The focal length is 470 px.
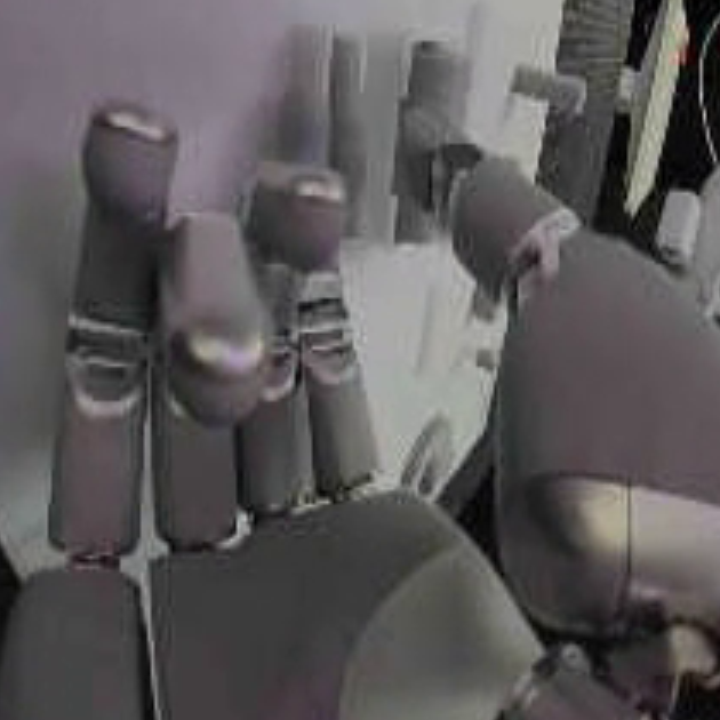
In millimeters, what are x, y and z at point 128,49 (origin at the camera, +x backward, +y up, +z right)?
(-89, 56, -56)

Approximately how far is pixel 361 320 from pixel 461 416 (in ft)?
0.67

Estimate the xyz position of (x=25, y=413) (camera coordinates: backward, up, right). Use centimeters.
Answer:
(-10.4, -1.5, -8.7)

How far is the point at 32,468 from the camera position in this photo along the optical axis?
0.11 meters

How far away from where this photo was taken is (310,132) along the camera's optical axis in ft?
0.47

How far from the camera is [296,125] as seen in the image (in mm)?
138

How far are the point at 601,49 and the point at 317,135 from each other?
443 millimetres

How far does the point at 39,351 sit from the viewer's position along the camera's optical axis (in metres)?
0.10

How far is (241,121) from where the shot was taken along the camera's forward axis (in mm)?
122

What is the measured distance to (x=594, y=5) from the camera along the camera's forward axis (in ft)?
1.16

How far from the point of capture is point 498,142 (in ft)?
0.81

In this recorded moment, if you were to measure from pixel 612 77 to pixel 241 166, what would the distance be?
1.863ft

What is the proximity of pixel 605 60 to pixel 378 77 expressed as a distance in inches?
17.42

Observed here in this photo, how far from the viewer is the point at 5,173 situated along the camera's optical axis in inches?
3.13

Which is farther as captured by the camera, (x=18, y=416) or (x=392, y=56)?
(x=392, y=56)

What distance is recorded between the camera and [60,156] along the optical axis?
0.09 m

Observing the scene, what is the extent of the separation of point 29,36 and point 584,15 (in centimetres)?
43.2

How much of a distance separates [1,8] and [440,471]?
1.069ft

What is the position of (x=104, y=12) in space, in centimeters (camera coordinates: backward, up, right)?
(-8.2, 6.0, -6.0)
